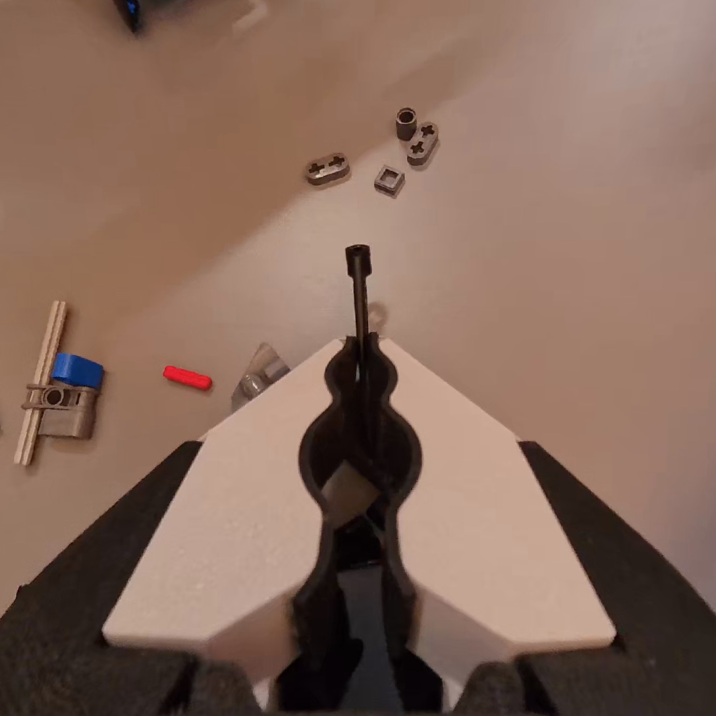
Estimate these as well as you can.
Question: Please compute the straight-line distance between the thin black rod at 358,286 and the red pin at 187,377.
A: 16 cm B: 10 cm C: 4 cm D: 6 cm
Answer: D

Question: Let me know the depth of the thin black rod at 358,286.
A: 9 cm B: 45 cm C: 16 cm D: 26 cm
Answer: C

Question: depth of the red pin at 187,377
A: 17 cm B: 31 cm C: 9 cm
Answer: A

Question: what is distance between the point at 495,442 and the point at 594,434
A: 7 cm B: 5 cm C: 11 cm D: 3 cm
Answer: A

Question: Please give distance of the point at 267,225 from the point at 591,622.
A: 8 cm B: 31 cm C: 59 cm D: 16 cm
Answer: D

